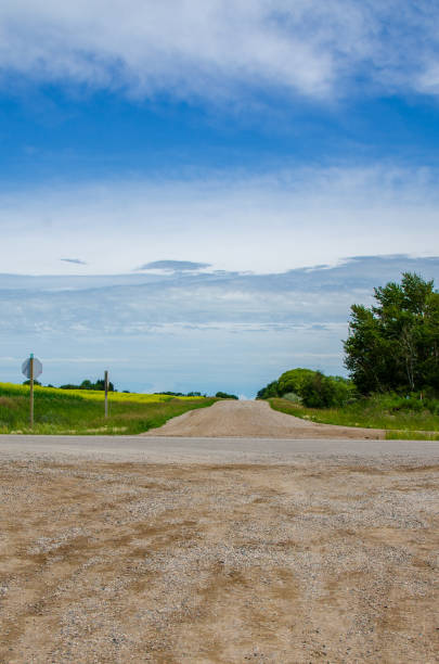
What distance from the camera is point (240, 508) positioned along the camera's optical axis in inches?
307

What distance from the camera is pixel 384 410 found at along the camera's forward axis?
35188 mm

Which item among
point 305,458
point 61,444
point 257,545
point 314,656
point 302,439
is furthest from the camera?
point 302,439

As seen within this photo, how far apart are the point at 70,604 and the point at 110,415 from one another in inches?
1323

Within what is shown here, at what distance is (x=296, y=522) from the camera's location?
7.09 meters

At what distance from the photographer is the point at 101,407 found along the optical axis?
44969 mm

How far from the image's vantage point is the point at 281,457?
1327 cm

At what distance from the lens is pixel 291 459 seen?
506 inches

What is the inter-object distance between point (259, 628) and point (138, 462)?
780 centimetres

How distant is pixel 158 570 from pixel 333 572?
1634 millimetres

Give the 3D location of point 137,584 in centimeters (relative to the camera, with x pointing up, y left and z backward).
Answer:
(-219, 72, -495)

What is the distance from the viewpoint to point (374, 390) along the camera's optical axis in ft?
164

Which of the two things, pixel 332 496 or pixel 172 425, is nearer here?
pixel 332 496

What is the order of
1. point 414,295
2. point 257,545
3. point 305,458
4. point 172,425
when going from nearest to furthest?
point 257,545 < point 305,458 < point 172,425 < point 414,295

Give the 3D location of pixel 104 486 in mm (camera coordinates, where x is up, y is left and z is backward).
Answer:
(-2440, 1815, -9000)

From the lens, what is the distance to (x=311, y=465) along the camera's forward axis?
11781 mm

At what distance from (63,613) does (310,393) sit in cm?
4256

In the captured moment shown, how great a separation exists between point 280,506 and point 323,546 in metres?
1.91

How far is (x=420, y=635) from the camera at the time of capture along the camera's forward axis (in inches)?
159

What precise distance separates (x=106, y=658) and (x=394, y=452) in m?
11.5

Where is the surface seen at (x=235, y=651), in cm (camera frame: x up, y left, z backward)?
(-210, -11, -374)

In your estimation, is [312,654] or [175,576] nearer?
[312,654]

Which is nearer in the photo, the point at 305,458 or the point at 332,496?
the point at 332,496
